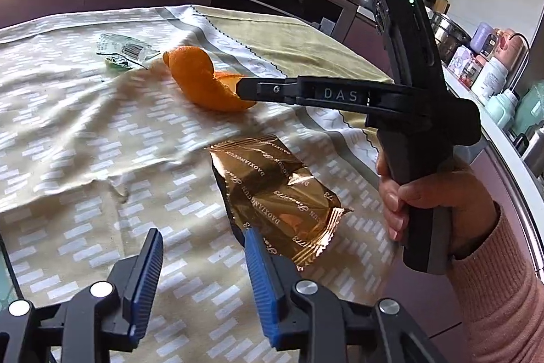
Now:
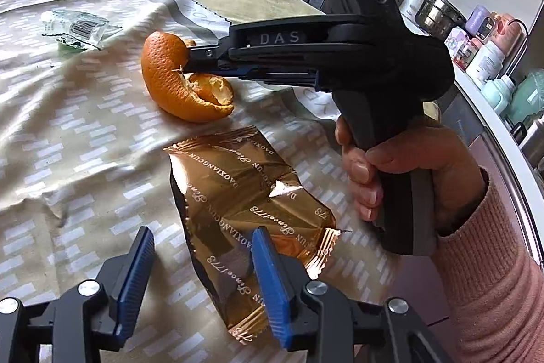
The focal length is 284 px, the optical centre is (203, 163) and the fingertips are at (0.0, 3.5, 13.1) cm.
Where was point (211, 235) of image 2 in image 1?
[245, 208]
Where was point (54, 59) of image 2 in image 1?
[103, 74]
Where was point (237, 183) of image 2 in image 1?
[264, 172]
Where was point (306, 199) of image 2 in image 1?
[317, 186]
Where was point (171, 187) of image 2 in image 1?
[213, 174]
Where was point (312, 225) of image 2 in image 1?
[322, 205]
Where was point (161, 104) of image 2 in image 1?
[195, 109]
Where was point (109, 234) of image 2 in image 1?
[163, 210]
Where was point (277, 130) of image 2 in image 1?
[292, 138]
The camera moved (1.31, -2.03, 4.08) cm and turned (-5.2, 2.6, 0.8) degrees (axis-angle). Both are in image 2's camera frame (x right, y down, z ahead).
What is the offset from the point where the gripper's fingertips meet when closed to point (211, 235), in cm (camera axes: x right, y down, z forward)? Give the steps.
In image 1: (245, 208)
Lens distortion: small
Corrected for the turn = (245, 208) rotated by (5.2, -2.6, -0.8) degrees = (232, 181)
Parallax in y = 181 - 235 = -54 px
Pixels from centre = 181 - 163 = 18 px
Depth = (focal length * move down - pixels from centre * move ahead) / parallax = (284 * (-2.03) - 18 * 4.08) / (-54) = (-576.52 - 73.44) / (-54) = -649.96 / (-54) = 12.0 cm
Right of the camera = (x - centre x) * depth / focal length = (211 - 203) * 12.0 / 284 = 0.3 cm
Down from the camera = (y - centre y) * depth / focal length = (235 - 163) * 12.0 / 284 = 3.0 cm
From the fingertips = (right, down, depth) - fingertips = (0.3, 3.0, 12.0) - (0.0, 3.5, 13.1) = (0.3, -0.5, -1.1) cm
Between the fingers? yes
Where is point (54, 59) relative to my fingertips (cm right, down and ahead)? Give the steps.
In image 1: (103, 74)
Lens distortion: too large to triangulate
Depth ~ 19.1 cm
Right of the camera ~ -11.8 cm
Down from the camera ~ -8.3 cm
From the fingertips = (right, down, depth) - fingertips = (-11.8, -8.3, 19.1) - (0.0, 3.5, 13.1) = (-11.8, -11.8, 6.0) cm
Between the fingers? no
